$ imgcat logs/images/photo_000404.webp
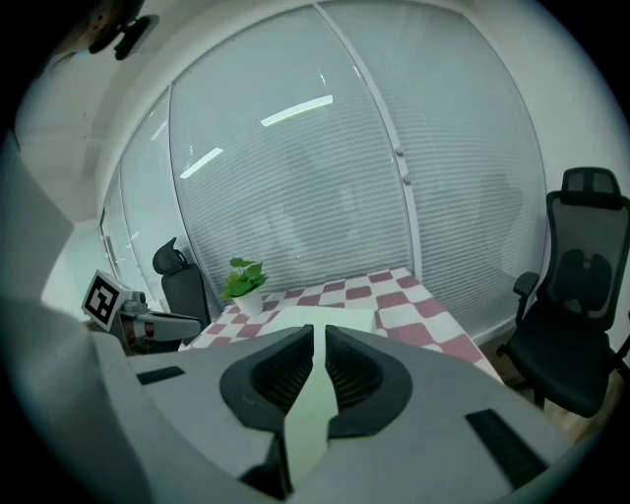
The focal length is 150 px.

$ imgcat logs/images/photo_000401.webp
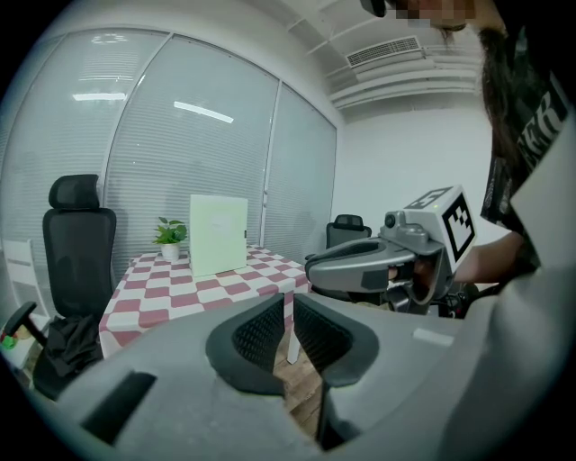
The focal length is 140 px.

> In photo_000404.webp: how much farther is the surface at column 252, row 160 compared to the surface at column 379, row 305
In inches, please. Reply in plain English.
by 6.8in
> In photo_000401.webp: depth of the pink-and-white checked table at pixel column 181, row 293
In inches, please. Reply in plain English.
It's 14.0in away.
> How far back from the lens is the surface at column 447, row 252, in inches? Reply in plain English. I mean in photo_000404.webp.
The surface at column 447, row 252 sits about 20.4in away.
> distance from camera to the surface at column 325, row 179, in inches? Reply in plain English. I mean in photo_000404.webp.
Maybe 21.3in.
